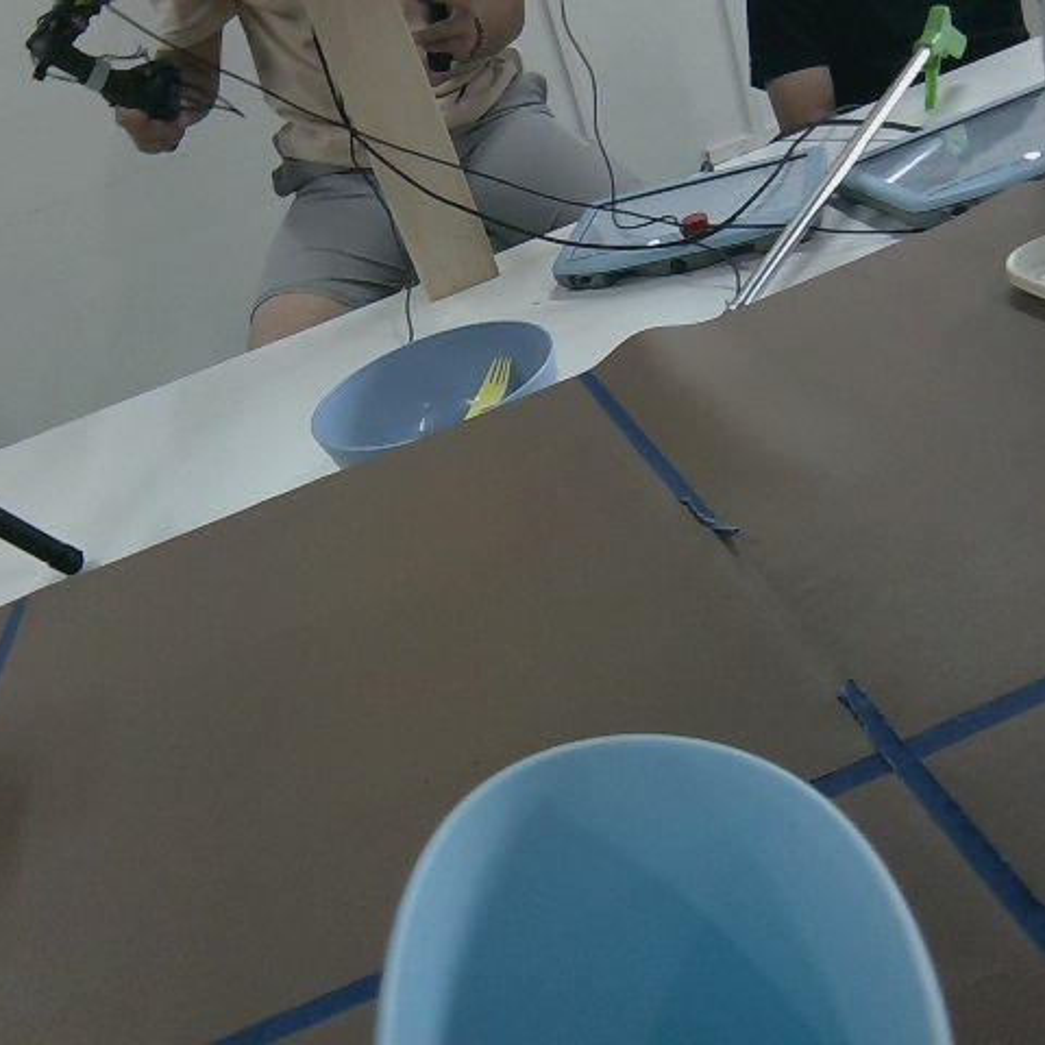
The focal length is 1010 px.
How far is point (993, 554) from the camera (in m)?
0.421
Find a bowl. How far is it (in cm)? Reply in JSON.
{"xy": [412, 392], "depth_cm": 84.5}
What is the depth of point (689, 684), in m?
0.412
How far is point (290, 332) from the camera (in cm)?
134.2
